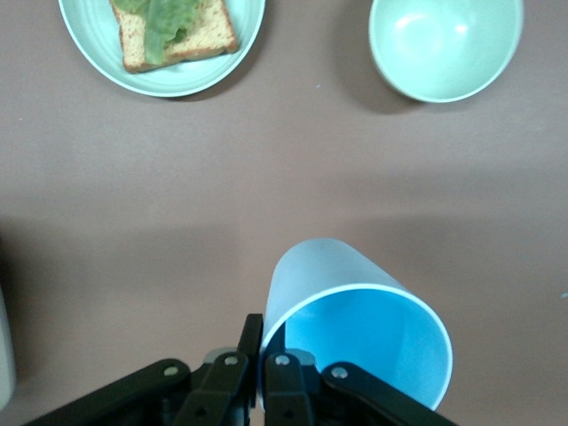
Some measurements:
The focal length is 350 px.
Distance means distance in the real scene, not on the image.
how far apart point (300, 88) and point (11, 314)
0.428 m
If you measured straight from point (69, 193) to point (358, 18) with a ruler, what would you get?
0.366 m
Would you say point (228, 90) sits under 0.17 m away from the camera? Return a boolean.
False
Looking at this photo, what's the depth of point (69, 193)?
0.383 m
